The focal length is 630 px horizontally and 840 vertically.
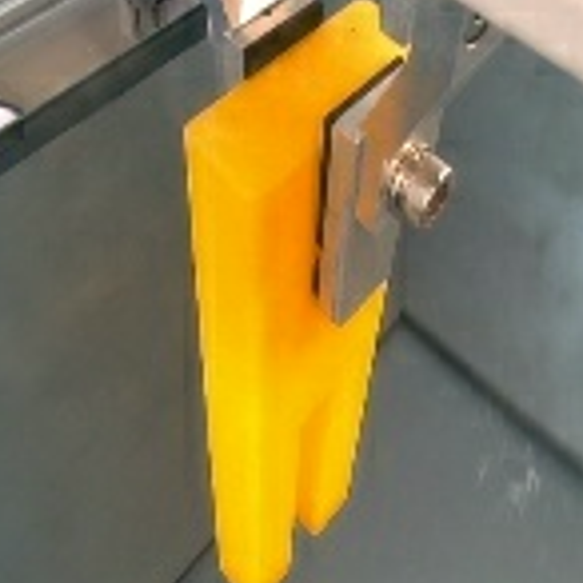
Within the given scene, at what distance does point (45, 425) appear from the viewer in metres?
0.339

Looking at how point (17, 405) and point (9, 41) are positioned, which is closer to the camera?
point (17, 405)

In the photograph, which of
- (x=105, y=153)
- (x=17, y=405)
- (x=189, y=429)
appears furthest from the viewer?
(x=189, y=429)

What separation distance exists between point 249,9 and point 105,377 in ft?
0.868

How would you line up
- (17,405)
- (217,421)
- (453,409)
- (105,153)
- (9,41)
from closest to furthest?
1. (217,421)
2. (17,405)
3. (105,153)
4. (453,409)
5. (9,41)

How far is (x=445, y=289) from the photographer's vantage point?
0.498 metres

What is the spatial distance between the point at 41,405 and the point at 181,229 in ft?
0.385

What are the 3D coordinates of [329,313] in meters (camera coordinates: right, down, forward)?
(0.008, 0.004, 0.142)

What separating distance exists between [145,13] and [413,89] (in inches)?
35.80

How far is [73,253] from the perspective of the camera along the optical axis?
1.160ft

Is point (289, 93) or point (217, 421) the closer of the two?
point (289, 93)

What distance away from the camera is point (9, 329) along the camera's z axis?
1.086ft

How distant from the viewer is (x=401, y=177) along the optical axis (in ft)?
0.383

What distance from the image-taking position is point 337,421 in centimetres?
19.6

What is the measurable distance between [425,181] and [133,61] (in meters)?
0.316

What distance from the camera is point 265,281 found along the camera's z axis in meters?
0.129

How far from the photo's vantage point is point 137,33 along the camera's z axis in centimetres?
96.2

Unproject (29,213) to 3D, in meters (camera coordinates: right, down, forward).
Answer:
(-0.143, -0.032, 0.341)

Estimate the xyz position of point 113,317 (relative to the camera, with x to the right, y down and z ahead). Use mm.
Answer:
(-105, 12, 366)

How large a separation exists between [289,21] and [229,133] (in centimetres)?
2.5

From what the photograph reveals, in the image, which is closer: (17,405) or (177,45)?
(17,405)

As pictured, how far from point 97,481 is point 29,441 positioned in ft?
0.141

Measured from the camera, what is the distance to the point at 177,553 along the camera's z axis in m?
0.383
